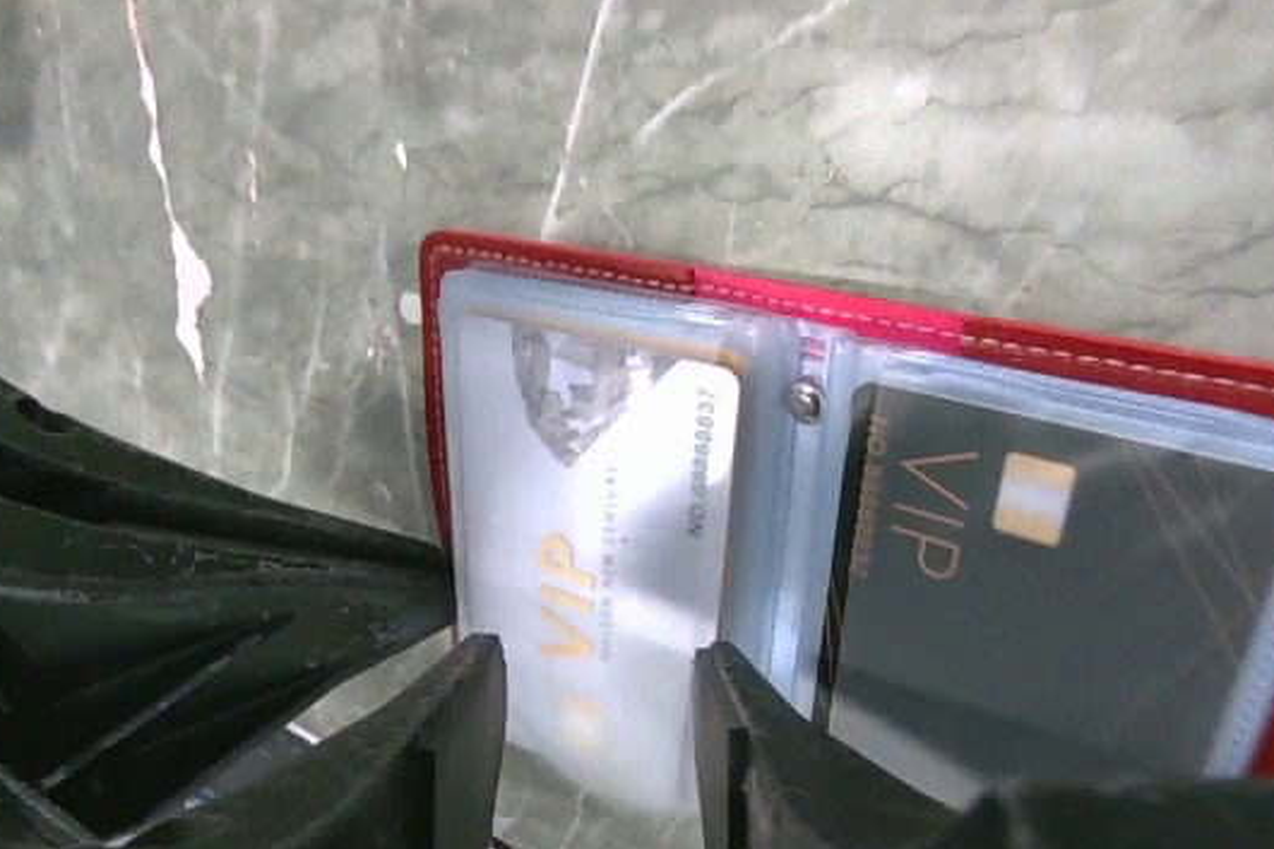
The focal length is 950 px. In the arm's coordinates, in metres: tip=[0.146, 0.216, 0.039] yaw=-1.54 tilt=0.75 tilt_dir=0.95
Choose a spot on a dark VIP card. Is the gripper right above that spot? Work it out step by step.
Dark VIP card: at (1054, 585)
Going straight down, the gripper lands at: (671, 610)
Offset right in the picture: about 0.058 m
Offset up in the picture: about 0.023 m
Picture right, in the arm's axes = (cos(yaw), sin(yaw)) = (cos(-1.54), sin(-1.54)) = (0.031, -1.000)
Picture up, in the arm's axes = (-sin(yaw), cos(yaw)) = (1.000, 0.031)
Move = offset right * picture right + offset up * picture up = 0.058 * (0.031, -1.000) + 0.023 * (1.000, 0.031) = (0.025, -0.057) m
Goal = tip + move = (0.146, 0.216) + (0.025, -0.057) = (0.171, 0.159) m
Length of the move = sqrt(0.025^2 + (-0.057)^2) = 0.062 m
Lined up (within 0.02 m)? 0.062 >= 0.02, so no
